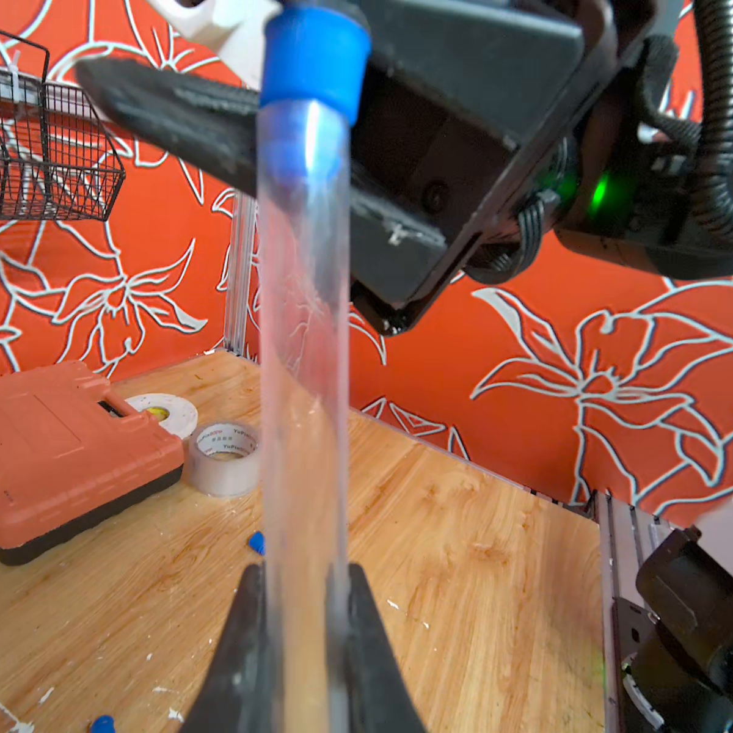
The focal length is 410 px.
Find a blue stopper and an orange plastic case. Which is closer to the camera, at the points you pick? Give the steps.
Blue stopper: at (316, 44), depth ≈ 6.4 cm
Orange plastic case: at (47, 454), depth ≈ 42.8 cm
Comparison: 6.4 < 42.8
Closer: blue stopper
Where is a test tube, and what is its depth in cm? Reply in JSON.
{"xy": [304, 123], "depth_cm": 6.6}
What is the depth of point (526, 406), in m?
0.66
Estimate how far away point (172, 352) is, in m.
0.82
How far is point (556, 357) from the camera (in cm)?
62.8
